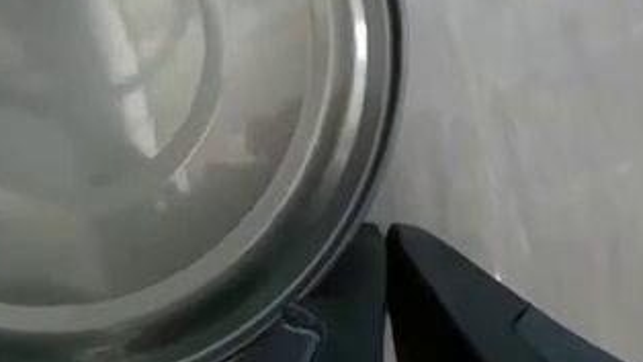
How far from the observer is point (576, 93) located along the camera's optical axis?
115 millimetres

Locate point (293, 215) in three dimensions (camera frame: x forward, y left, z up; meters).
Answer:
(0.110, 0.004, -0.006)

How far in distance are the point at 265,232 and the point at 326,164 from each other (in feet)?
0.049

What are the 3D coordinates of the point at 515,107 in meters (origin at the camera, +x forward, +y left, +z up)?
(0.115, -0.034, 0.013)

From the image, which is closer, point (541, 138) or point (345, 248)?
point (345, 248)

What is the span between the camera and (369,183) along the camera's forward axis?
10.9 centimetres

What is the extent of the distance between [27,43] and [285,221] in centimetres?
5.2

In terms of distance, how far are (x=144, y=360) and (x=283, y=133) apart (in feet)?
0.138

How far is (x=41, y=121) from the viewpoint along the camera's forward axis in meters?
0.111

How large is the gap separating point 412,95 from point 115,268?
57 mm

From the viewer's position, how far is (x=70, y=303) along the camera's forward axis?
0.106m

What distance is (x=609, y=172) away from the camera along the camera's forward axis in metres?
0.114

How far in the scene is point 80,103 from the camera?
0.111 metres

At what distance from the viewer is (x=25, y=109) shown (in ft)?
0.364

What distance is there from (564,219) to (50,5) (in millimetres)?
94

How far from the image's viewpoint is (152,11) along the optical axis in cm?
11.2

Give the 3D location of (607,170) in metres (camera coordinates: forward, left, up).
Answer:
(0.114, -0.049, 0.002)

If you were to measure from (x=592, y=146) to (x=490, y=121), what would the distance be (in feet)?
0.060

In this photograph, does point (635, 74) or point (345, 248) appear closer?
point (345, 248)

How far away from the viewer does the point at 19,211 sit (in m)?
0.109
